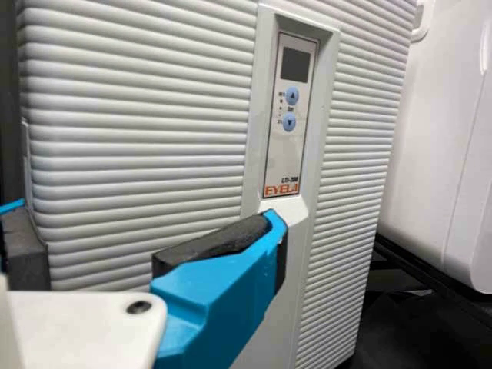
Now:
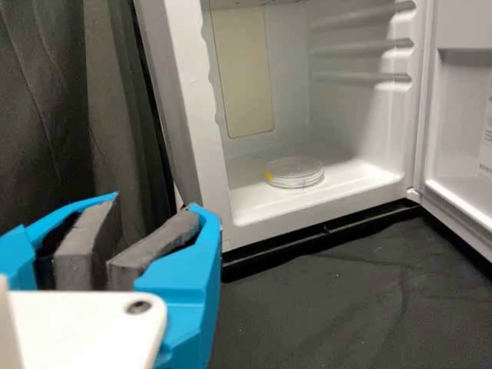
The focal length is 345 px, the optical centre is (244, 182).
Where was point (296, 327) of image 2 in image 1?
out of view
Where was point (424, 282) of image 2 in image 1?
out of view
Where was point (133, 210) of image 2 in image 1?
out of view
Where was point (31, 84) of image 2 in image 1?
out of view
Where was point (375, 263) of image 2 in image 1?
out of view
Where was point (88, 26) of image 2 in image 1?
out of view
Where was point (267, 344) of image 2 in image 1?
out of view
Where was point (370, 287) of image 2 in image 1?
out of view
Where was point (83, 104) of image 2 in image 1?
out of view
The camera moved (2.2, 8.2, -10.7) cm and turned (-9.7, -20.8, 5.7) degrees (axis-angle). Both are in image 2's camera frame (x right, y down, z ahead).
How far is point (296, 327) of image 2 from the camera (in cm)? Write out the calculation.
Match in image 1: out of view, so can't triangulate
Depth by eye ≈ 35.5 cm
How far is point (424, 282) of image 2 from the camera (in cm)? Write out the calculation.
Match in image 1: out of view, so can't triangulate
Depth by eye ≈ 37.0 cm
